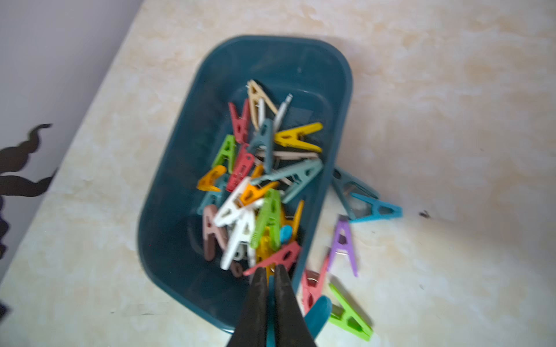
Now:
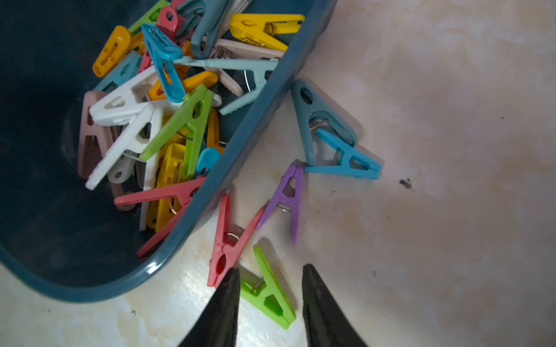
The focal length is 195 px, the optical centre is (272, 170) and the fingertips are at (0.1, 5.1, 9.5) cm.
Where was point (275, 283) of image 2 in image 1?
[351, 308]
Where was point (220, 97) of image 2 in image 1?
[283, 191]
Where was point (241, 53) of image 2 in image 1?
[286, 157]
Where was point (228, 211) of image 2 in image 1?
[304, 262]
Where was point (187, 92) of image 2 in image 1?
[264, 196]
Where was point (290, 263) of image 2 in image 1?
[357, 291]
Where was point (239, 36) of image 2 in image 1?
[281, 146]
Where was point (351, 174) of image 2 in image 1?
[382, 218]
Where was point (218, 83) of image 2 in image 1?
[281, 184]
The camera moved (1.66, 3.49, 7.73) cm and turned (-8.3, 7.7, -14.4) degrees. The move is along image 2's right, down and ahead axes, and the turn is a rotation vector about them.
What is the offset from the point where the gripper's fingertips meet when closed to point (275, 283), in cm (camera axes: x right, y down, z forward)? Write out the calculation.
Match in image 1: (351, 308)
Lens distortion: small, but non-square pixels can throw off triangulation
Depth by eye ≈ 12.5 cm
Right of the camera ≈ 0.2 cm
Down from the camera ≈ 6.8 cm
From the fingertips = (right, down, depth) - fingertips = (0.2, 6.8, 12.5) - (0.1, 5.1, 9.5) = (0.1, 1.7, 3.0) cm
Is that point where the fingertips would close? no
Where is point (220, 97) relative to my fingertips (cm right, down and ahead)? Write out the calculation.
Match in image 1: (283, 191)
Lens distortion: small, but non-square pixels can throw off triangulation
Depth by eye ≈ 13.4 cm
Right of the camera ≈ -3.6 cm
Down from the camera ≈ -4.7 cm
From the fingertips = (right, down, depth) - fingertips = (-3.6, -4.7, 13.4) - (0.1, 5.1, 9.5) = (-3.7, -9.8, 3.9) cm
Is that point where the fingertips would close? no
